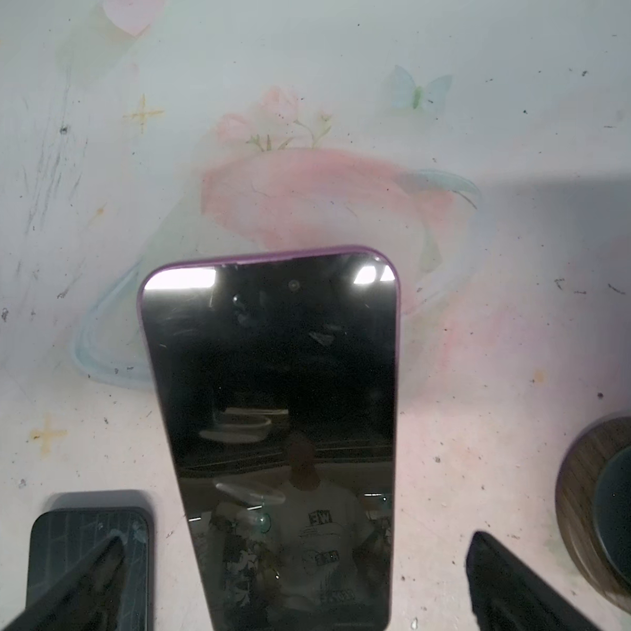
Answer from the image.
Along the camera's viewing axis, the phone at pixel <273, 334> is 9.6 centimetres out.
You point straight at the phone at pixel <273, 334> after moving 0.4 centimetres left and 4.7 centimetres up.
